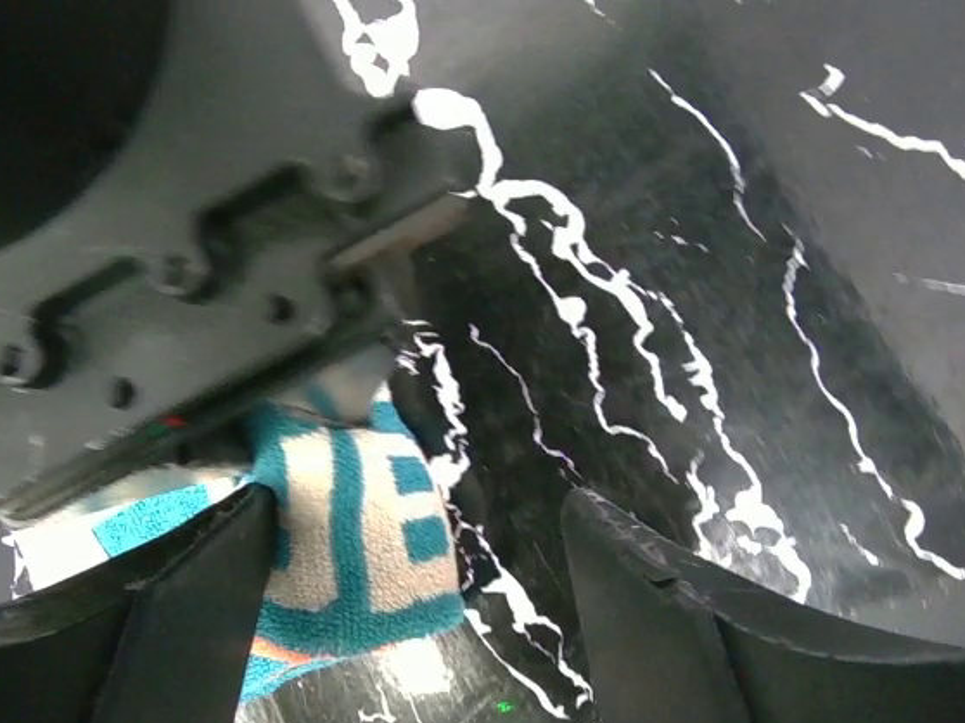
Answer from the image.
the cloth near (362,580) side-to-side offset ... Left 0.4 in.
